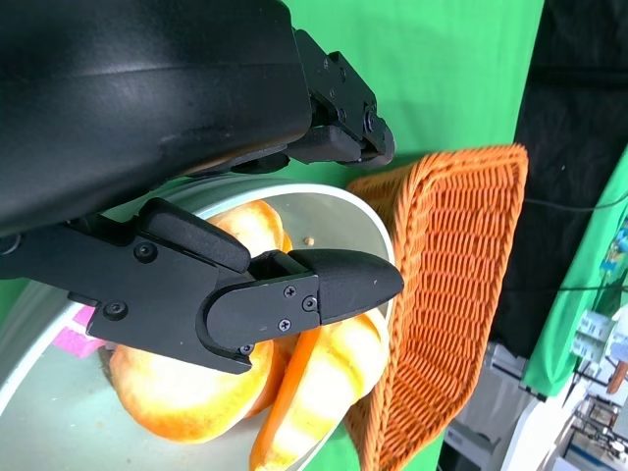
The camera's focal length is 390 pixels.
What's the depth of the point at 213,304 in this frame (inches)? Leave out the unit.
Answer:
4
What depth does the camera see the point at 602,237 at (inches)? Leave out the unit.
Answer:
29
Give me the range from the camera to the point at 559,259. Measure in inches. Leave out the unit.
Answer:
30
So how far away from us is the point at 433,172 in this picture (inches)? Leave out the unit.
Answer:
10
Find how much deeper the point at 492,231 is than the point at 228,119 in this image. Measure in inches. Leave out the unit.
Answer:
12
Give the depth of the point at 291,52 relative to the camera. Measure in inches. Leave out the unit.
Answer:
3
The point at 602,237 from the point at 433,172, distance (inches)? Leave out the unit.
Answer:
27
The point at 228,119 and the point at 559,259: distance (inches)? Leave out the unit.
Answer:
34
